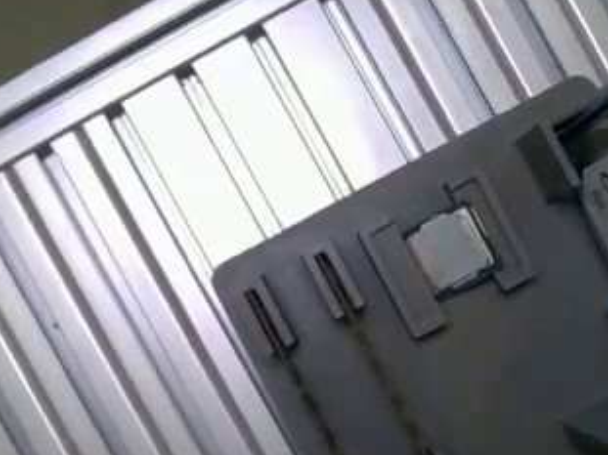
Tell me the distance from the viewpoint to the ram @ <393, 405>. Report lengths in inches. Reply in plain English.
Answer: In this image, the depth of the ram @ <393, 405> is roughly 14.2 inches.
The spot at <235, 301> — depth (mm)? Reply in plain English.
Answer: In this image, the depth of the spot at <235, 301> is roughly 367 millimeters.
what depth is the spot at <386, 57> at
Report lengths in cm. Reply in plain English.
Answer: Along the camera's viewing axis, the spot at <386, 57> is 38.6 centimeters out.
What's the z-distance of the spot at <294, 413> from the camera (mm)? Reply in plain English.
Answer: Seen from the camera, the spot at <294, 413> lies at a depth of 360 millimeters.
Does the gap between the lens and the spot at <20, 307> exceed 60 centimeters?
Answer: No.
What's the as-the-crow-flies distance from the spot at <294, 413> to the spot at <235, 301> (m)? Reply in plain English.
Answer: The spot at <294, 413> and the spot at <235, 301> are 0.060 meters apart.
